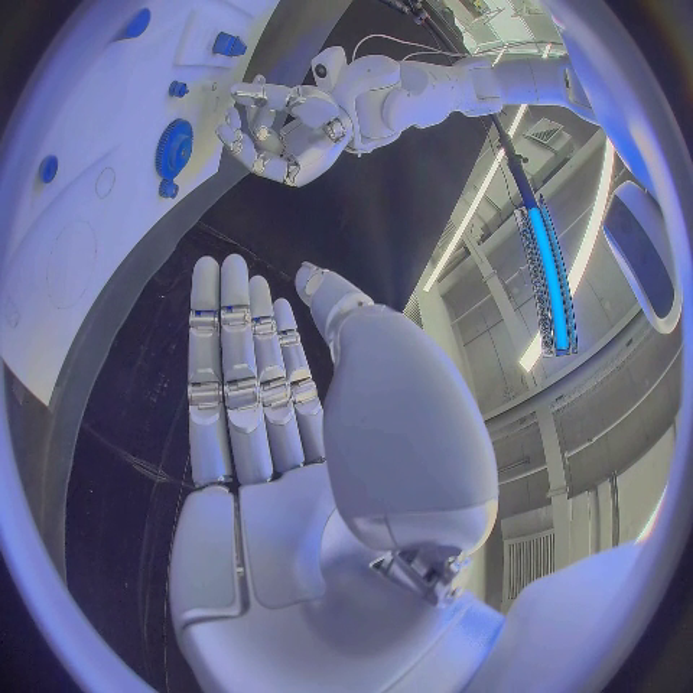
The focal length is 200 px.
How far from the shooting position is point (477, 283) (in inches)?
95.07

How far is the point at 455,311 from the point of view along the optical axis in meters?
2.79

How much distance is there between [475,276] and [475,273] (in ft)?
0.12

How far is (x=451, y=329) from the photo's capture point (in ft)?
8.82

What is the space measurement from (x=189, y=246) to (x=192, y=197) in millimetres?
632

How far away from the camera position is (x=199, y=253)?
0.70 m

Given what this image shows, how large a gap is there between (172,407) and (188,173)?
627 mm

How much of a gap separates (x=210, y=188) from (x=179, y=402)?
1.926 ft

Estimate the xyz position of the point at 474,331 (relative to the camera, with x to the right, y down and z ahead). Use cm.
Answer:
(199.0, -17.5, 246.7)

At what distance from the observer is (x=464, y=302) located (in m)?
2.63

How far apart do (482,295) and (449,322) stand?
0.62m

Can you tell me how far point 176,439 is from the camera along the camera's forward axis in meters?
0.51

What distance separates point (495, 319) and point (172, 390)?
125.92 inches

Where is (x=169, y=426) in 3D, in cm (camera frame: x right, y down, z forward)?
(-59.1, 22.5, 50.5)

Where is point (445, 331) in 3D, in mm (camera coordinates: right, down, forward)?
(1489, -166, 2494)

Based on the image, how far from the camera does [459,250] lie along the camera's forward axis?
103.30 inches

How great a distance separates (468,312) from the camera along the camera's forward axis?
2.56m

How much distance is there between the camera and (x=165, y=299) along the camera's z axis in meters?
0.57
